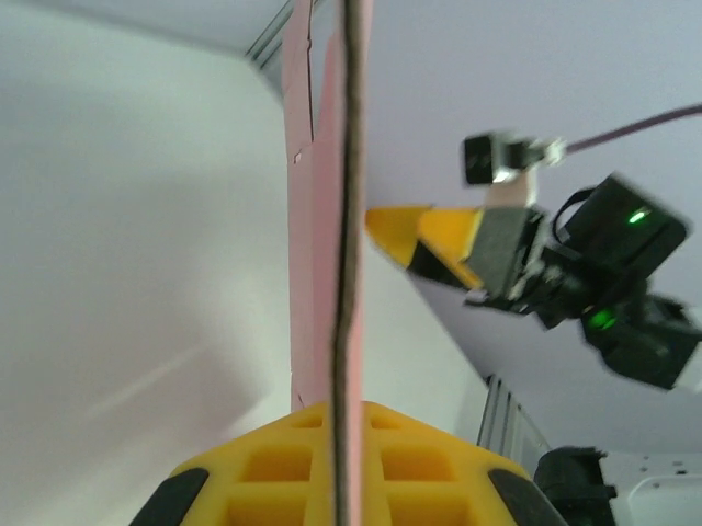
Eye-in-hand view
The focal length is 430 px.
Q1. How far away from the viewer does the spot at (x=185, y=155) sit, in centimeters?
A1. Approximately 47.6 centimeters.

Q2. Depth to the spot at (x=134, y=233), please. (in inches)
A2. Approximately 14.5 inches.

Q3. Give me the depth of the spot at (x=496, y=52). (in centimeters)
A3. Approximately 64.3 centimeters.

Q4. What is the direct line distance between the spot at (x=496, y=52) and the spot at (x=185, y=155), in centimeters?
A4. Approximately 47.9 centimeters.

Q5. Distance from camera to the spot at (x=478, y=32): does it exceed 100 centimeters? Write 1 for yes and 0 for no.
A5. 0

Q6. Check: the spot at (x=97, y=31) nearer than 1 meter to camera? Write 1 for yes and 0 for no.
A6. 1

